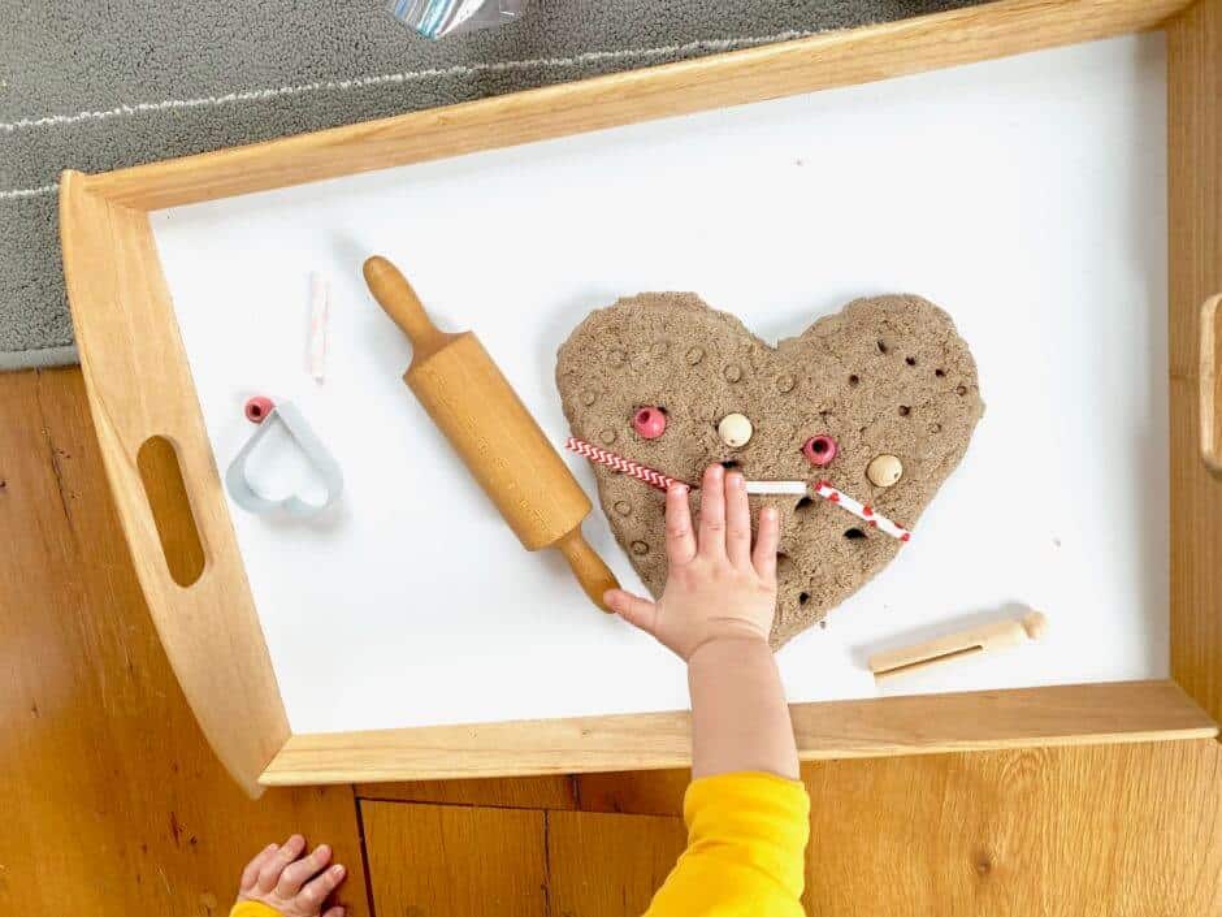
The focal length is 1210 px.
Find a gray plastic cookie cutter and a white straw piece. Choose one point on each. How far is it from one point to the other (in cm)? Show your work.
Gray plastic cookie cutter: at (307, 448), depth: about 74.8 cm
White straw piece: at (317, 324), depth: about 75.7 cm
Gap in the image plane: about 7.8 cm
Depth gap = 75.7 - 74.8 = 0.9 cm
Total distance = sqrt(gap in the image plane^2 + depth gap^2) = sqrt(7.8^2 + 0.9^2) = 7.9 cm
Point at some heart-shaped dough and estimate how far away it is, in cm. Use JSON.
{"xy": [783, 406], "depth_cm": 69.3}
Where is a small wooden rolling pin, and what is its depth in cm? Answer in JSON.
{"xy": [492, 432], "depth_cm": 70.7}
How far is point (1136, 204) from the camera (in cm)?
69.5
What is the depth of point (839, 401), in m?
0.690
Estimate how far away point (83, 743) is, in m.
0.891
